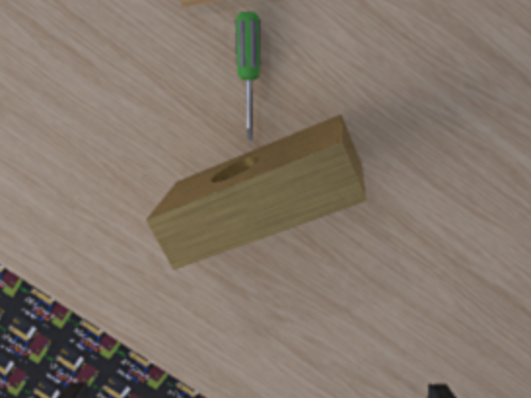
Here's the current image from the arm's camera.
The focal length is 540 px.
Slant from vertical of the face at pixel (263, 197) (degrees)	90°
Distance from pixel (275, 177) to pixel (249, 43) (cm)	9.9 cm
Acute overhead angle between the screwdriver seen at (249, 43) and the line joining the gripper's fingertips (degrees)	89°
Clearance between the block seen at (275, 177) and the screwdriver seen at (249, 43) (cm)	0.9 cm
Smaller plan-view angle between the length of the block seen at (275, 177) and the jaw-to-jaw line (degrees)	25°
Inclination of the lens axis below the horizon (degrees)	67°
